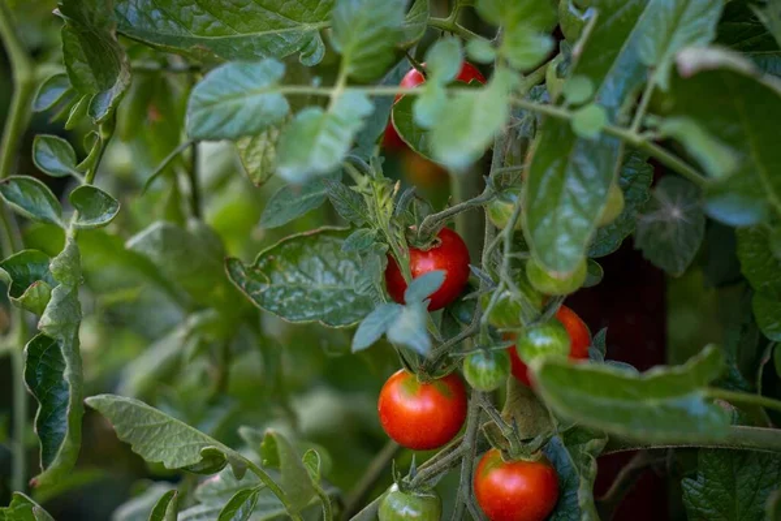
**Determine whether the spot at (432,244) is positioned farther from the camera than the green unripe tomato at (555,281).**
yes

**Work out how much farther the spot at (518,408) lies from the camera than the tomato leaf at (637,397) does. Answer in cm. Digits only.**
13.8

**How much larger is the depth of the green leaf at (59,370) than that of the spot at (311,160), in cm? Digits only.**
11.7

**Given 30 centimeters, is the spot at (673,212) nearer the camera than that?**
no

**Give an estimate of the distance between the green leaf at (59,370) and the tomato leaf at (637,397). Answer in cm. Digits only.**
24.0

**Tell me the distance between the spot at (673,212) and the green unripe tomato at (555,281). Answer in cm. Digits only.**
19.5

